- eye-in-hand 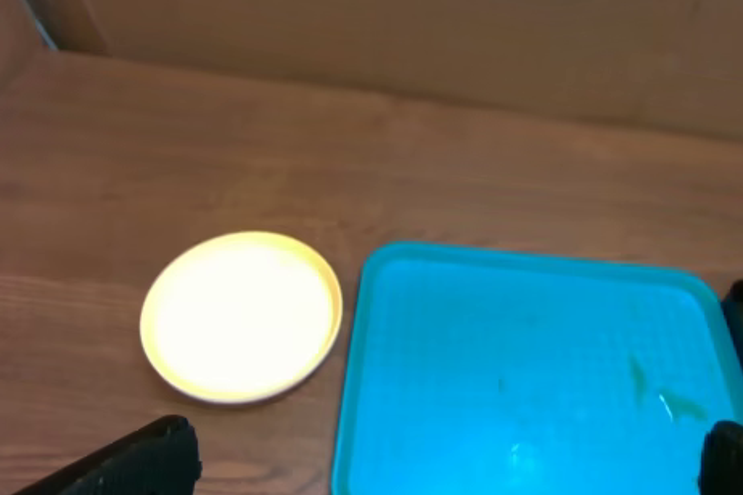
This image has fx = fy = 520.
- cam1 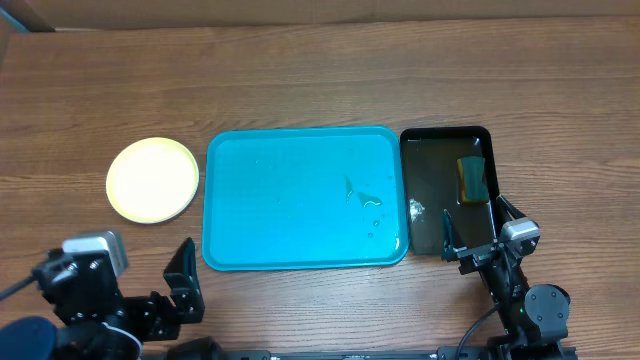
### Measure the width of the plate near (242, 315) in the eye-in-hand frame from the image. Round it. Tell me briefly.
Approximately 18 cm.

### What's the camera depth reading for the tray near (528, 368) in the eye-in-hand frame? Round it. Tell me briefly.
Roughly 53 cm from the viewpoint.

